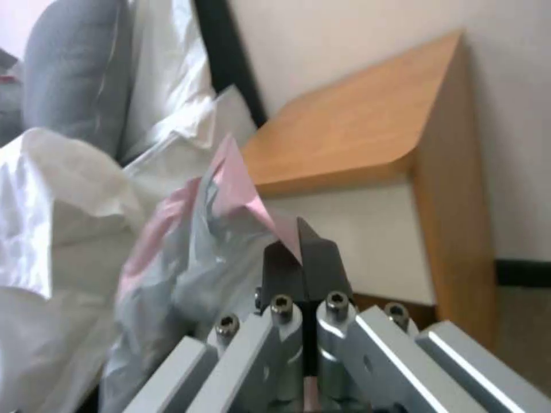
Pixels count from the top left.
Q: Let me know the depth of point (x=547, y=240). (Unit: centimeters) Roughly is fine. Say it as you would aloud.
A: fifty-four centimetres
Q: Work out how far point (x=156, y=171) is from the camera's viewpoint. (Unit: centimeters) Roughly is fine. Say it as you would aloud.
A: fifty-five centimetres
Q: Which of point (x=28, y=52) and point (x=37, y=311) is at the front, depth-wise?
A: point (x=37, y=311)
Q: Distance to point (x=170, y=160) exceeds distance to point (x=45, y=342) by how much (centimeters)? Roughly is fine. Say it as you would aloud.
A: twenty centimetres
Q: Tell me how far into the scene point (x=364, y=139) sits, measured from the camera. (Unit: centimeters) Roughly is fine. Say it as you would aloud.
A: thirty-three centimetres
